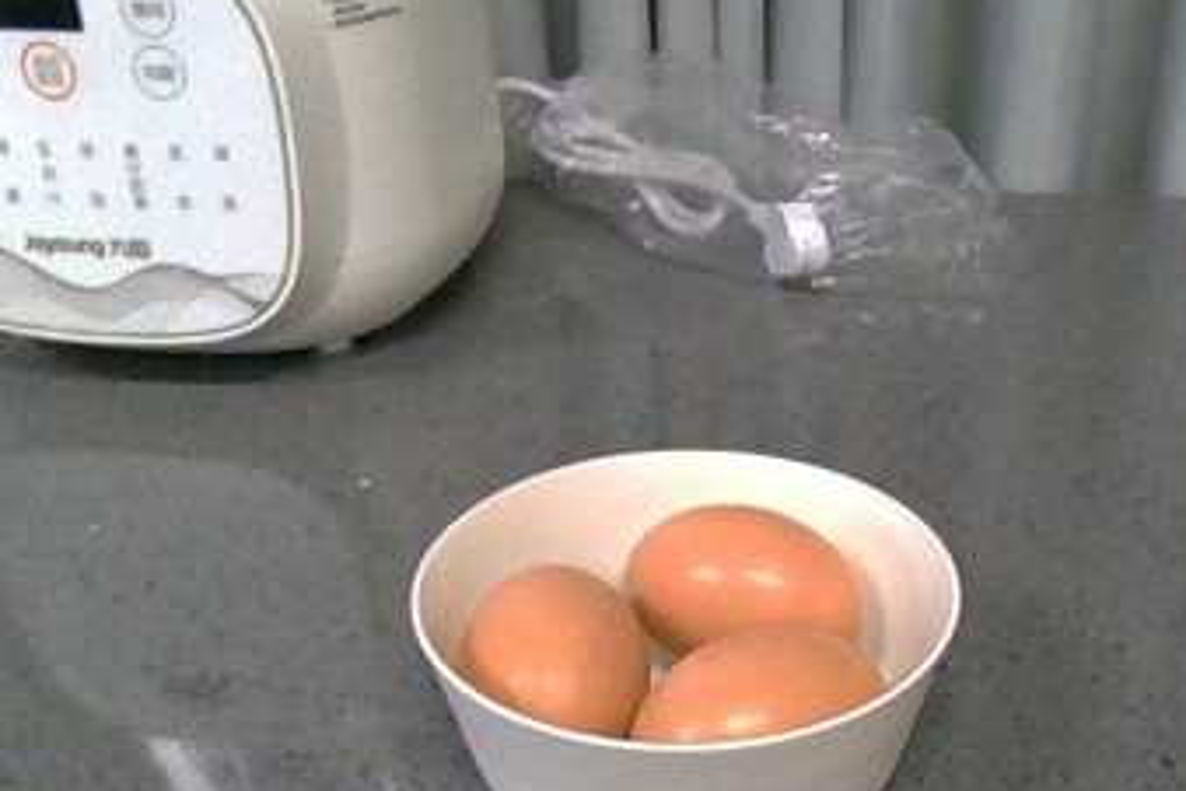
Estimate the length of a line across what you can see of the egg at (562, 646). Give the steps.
Real span ≈ 4.2 cm
Edge pixels: (480, 606), (646, 688)
Span in pixels = √((646 - 480)² + (688 - 606)²) = 185 px
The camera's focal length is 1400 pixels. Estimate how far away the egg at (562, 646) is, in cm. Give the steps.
Depth = focal length · real span / span in pixels = 1400 · 4.2 / 185 = 31.8 cm
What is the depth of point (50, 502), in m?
0.428
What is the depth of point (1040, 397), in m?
0.500
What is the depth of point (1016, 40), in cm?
69.6
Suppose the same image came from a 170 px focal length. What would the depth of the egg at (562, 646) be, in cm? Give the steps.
Depth = focal length · real span / span in pixels = 170 · 4.2 / 185 = 3.9 cm
